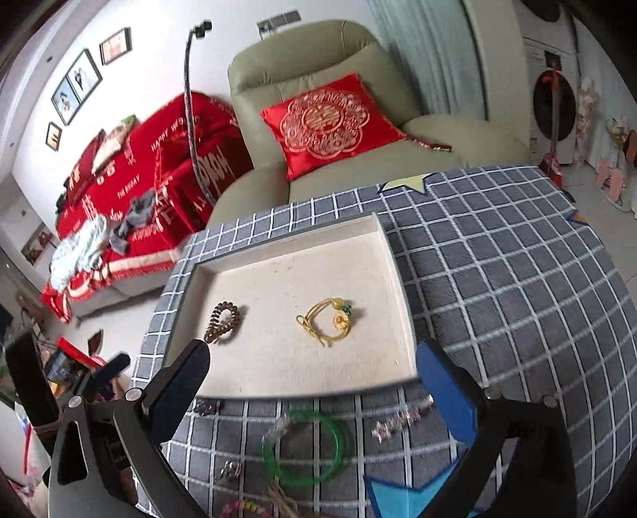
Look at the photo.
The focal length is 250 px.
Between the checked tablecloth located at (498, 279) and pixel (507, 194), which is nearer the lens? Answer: checked tablecloth located at (498, 279)
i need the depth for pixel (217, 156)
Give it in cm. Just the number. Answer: 103.1
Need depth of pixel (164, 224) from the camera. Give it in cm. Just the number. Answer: 81.0
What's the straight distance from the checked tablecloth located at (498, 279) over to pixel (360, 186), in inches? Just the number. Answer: 17.3
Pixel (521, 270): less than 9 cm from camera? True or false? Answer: false
